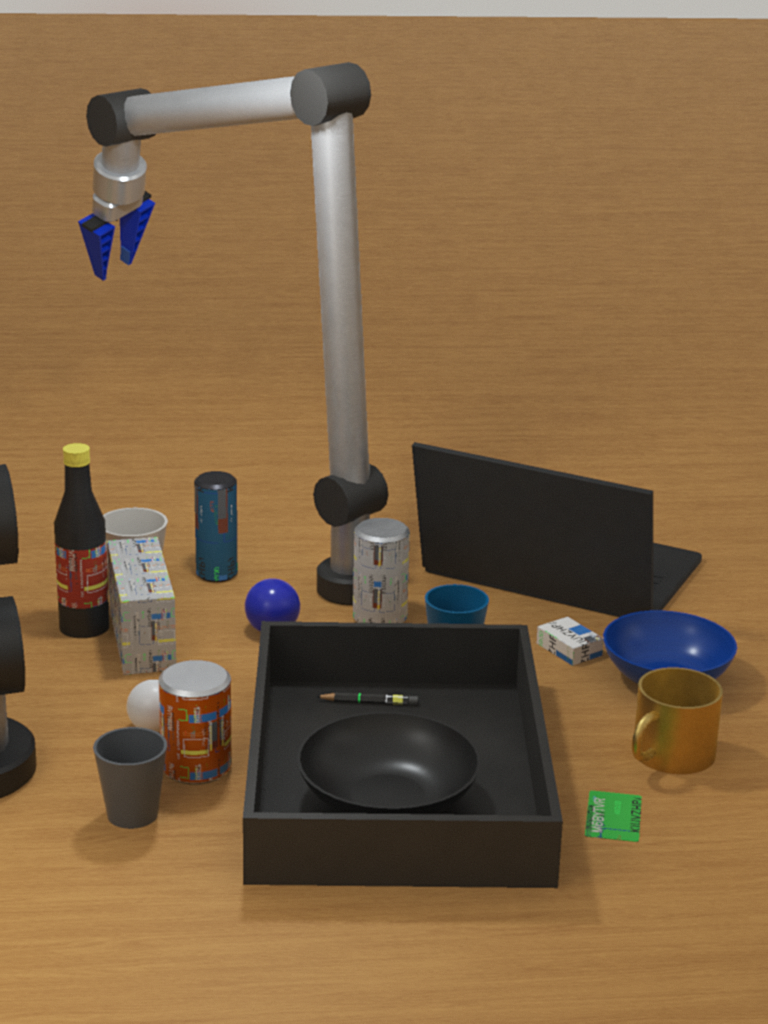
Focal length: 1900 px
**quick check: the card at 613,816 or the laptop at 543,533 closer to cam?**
card

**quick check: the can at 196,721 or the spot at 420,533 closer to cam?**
can at 196,721

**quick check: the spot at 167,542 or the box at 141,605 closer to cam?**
box at 141,605

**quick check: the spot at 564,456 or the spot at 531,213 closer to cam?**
spot at 564,456

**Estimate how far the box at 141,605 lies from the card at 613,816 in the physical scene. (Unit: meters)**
0.59

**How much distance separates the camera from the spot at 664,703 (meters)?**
2.07

